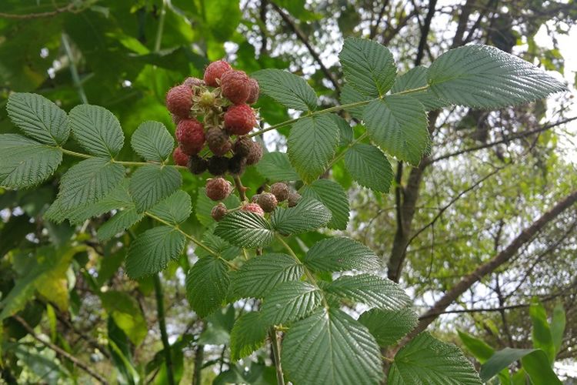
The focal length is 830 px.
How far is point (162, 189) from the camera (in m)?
0.28
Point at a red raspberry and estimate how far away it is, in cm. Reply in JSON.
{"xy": [190, 135], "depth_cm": 27.9}
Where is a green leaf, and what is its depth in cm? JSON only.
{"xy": [488, 78], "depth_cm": 27.8}
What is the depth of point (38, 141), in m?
0.29
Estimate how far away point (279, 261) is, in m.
0.27
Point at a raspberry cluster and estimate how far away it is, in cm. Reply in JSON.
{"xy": [215, 120], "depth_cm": 28.6}
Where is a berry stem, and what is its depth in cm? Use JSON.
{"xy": [331, 109], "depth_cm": 29.1}
